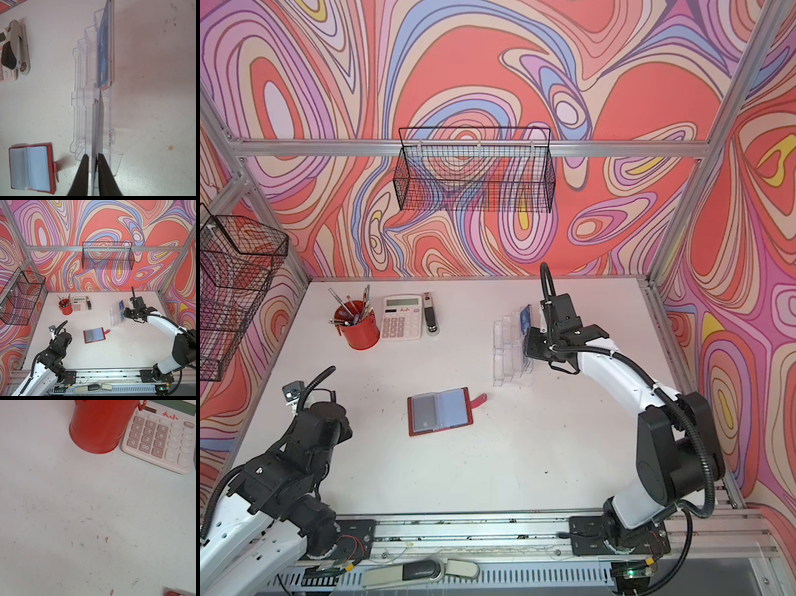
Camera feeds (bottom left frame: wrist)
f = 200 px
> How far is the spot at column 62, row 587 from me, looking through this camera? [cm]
22.9
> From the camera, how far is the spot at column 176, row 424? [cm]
40.9
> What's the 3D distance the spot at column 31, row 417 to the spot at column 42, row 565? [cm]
25.1
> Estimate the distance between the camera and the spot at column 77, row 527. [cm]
27.3
